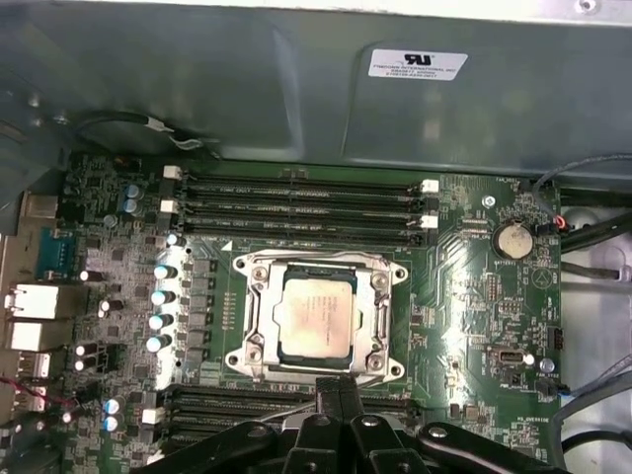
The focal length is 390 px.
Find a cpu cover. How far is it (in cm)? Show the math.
Location: (380, 316)
Endpoints: (245, 314), (390, 320)
Size in the image = √((390 − 245)² + (320 − 314)²) = 145 px
Physical size ≈ 8.3 cm
Depth = focal length × physical size / size in the image = 390 × 8.3 / 145 = 22.3 cm
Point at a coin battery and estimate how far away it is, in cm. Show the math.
Location: (513, 240)
Endpoints: (492, 240), (533, 240)
Size in the image = 533 − 492 = 41 px
Physical size ≈ 2.4 cm
Depth = focal length × physical size / size in the image = 390 × 2.4 / 41 = 22.8 cm
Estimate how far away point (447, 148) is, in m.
0.20
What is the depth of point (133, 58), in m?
0.14
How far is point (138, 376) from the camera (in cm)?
22.5
